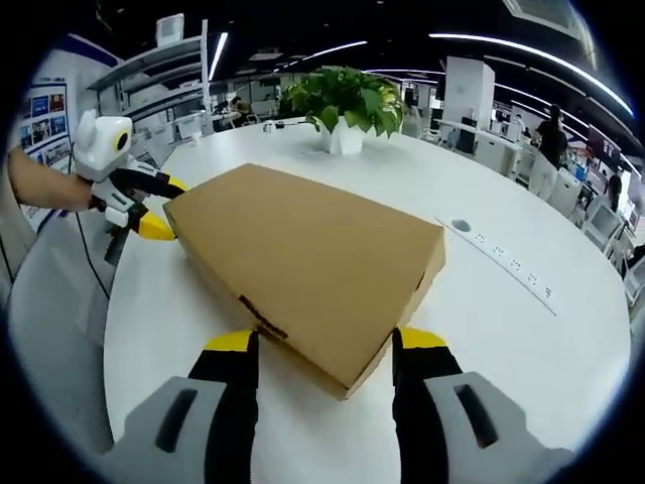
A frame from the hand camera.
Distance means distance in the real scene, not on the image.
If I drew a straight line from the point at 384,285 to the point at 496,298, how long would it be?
Roughly 214 mm
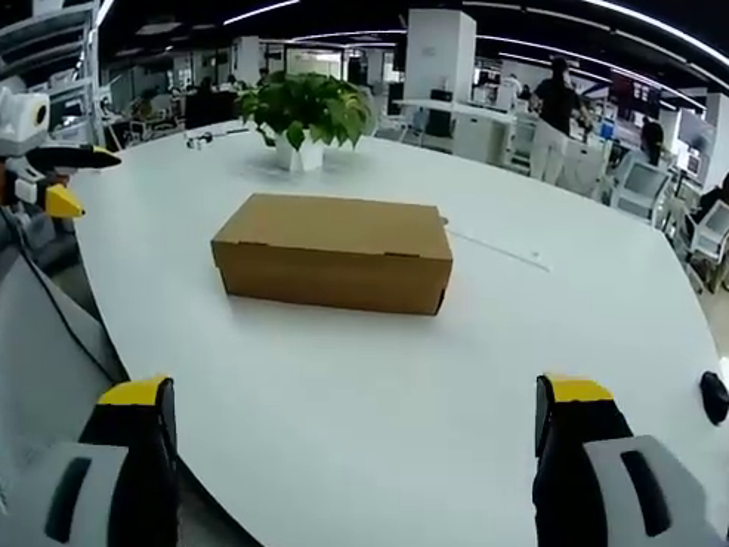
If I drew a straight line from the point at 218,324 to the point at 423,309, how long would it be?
Roughly 266 mm
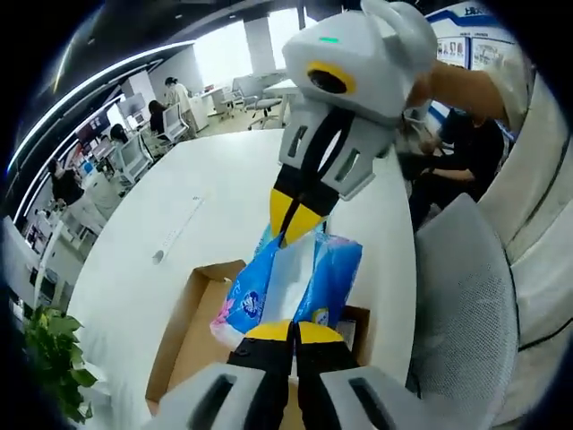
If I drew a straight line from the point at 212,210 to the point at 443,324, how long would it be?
Roughly 587 mm
